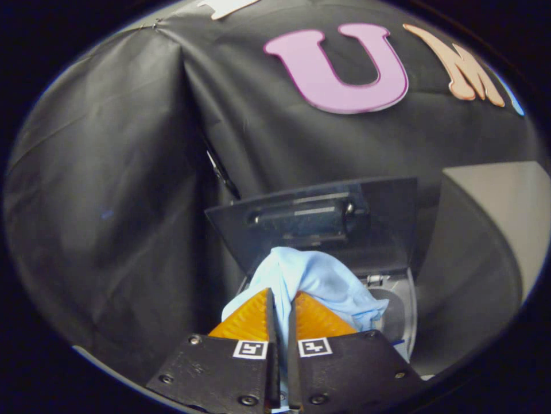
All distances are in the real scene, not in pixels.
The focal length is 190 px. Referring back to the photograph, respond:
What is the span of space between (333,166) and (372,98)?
0.22 meters

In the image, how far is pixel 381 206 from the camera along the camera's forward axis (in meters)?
0.22

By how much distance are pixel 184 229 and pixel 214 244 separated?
0.310ft

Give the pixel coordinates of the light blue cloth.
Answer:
(313,282)

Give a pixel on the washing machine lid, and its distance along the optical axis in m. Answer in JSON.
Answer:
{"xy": [313, 218], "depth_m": 0.259}

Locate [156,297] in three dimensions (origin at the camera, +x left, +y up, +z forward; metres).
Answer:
(0.224, -0.188, 0.259)

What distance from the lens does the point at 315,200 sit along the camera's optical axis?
9.86 inches

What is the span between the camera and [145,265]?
263 mm

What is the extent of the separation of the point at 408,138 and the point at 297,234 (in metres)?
0.37

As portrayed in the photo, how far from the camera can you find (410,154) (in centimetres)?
35.4

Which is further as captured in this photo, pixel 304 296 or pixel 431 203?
pixel 431 203

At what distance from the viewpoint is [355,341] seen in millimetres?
56

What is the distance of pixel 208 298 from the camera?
1.163 feet

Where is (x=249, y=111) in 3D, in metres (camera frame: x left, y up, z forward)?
(0.067, 0.274, 0.415)

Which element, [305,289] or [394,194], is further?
[394,194]

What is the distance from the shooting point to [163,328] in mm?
238

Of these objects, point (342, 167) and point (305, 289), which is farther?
point (342, 167)

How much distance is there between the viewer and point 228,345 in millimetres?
58

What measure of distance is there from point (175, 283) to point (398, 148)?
1.949 feet
